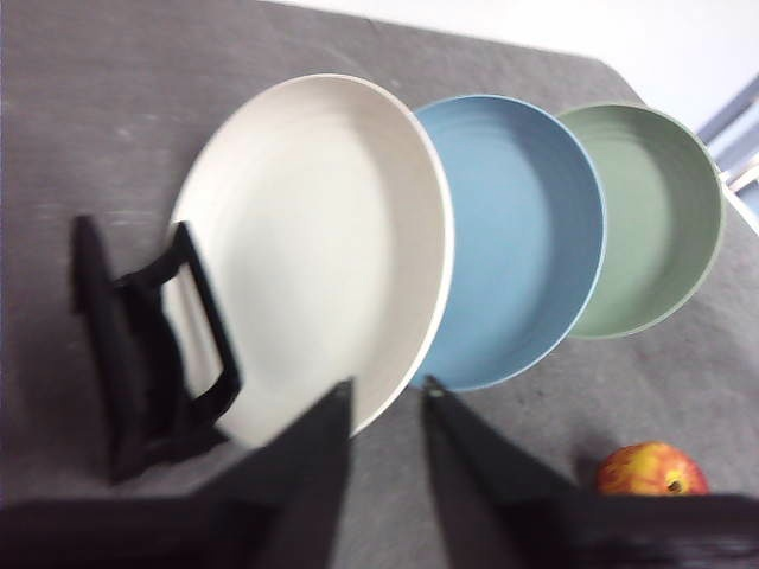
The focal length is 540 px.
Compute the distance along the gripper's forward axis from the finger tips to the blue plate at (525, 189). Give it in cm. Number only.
25.1

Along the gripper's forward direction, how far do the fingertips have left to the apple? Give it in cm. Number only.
19.8

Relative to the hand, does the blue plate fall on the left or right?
right

